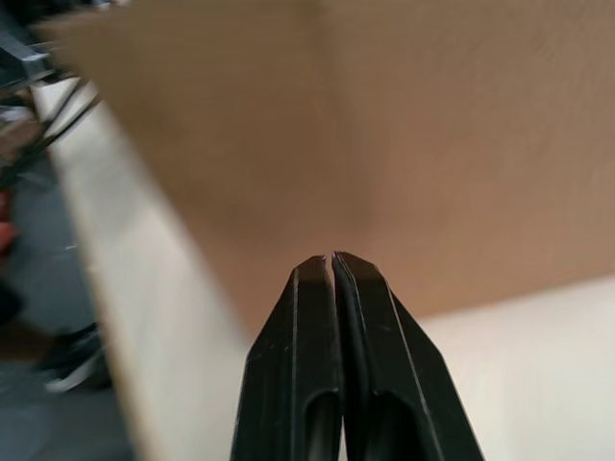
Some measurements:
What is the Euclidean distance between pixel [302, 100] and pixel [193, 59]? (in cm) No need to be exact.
Somewhere around 2 centimeters.
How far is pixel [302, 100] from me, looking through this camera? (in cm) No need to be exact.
About 8 centimeters from the camera.
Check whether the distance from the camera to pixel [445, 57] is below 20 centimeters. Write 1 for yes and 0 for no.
1
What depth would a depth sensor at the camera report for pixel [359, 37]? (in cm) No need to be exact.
That's 7 centimeters.
